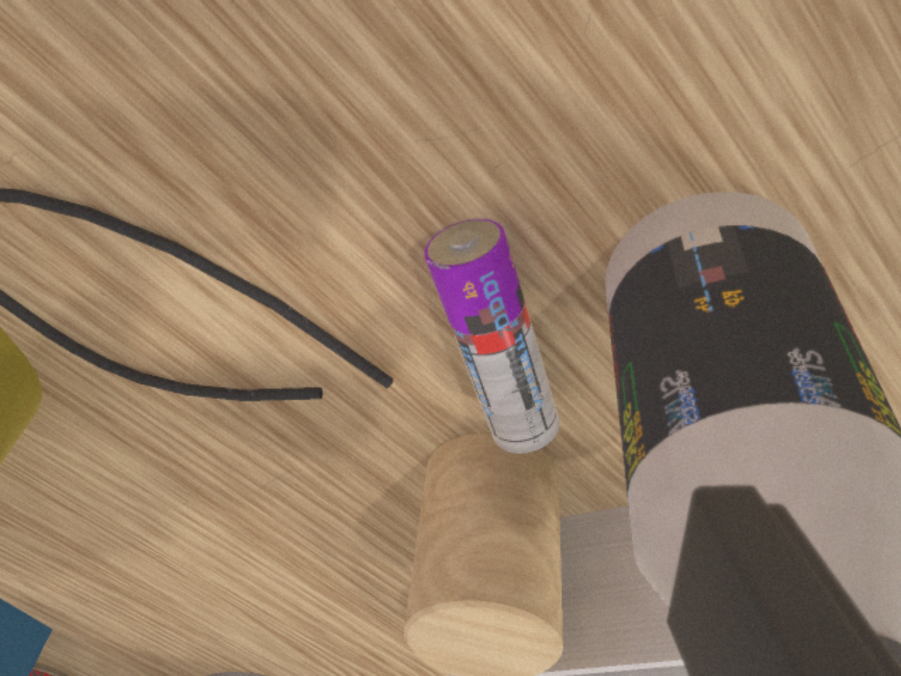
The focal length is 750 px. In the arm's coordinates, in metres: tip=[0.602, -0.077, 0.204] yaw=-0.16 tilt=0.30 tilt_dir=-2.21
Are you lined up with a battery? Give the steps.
Battery: at (494, 333)
Going straight down, the gripper lands at: (433, 81)
Error right in the image ≈ 0.019 m
Error up in the image ≈ -0.057 m
Image right, in the arm's axes = (cos(yaw), sin(yaw)) = (cos(-0.16), sin(-0.16)) = (0.987, -0.159)
Image up, in the arm's axes = (-sin(yaw), cos(yaw)) = (0.159, 0.987)
Move = error right * image right + error up * image up = 0.019 * (0.987, -0.159) + (-0.057) * (0.159, 0.987) = (0.010, -0.059) m
Goal = tip + move = (0.602, -0.077) + (0.010, -0.059) = (0.612, -0.136) m
Distance to move = sqrt(0.010^2 + (-0.059)^2) = 0.060 m
Lined up (within 0.02 m)? 0.060 >= 0.02, so no
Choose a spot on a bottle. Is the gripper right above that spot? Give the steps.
Bottle: at (762, 403)
Going straight down, the gripper lands at: (433, 81)
Error right in the image ≈ 0.066 m
Error up in the image ≈ -0.025 m
Image right, in the arm's axes = (cos(yaw), sin(yaw)) = (cos(-0.16), sin(-0.16)) = (0.987, -0.159)
Image up, in the arm's axes = (-sin(yaw), cos(yaw)) = (0.159, 0.987)
Move = error right * image right + error up * image up = 0.066 * (0.987, -0.159) + (-0.025) * (0.159, 0.987) = (0.061, -0.035) m
Goal = tip + move = (0.602, -0.077) + (0.061, -0.035) = (0.663, -0.112) m
Distance to move = sqrt(0.061^2 + (-0.035)^2) = 0.070 m
Lined up (within 0.02 m)? 0.070 >= 0.02, so no
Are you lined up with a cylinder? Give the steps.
Cylinder: at (487, 562)
Going straight down, the gripper lands at: (433, 81)
Error right in the image ≈ 0.023 m
Error up in the image ≈ -0.117 m
Image right, in the arm's axes = (cos(yaw), sin(yaw)) = (cos(-0.16), sin(-0.16)) = (0.987, -0.159)
Image up, in the arm's axes = (-sin(yaw), cos(yaw)) = (0.159, 0.987)
Move = error right * image right + error up * image up = 0.023 * (0.987, -0.159) + (-0.117) * (0.159, 0.987) = (0.004, -0.119) m
Goal = tip + move = (0.602, -0.077) + (0.004, -0.119) = (0.606, -0.196) m
Distance to move = sqrt(0.004^2 + (-0.119)^2) = 0.119 m
Lined up (within 0.02 m)? 0.119 >= 0.02, so no
